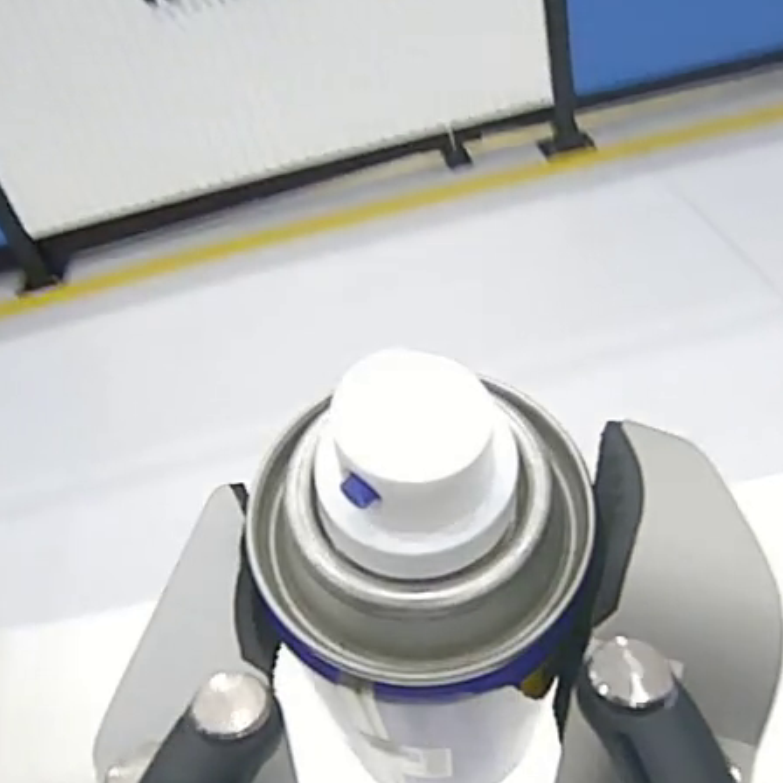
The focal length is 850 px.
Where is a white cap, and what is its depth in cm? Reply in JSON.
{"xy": [416, 464], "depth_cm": 8.2}
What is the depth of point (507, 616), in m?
0.093
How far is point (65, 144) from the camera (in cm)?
212.9
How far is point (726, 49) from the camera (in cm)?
218.1
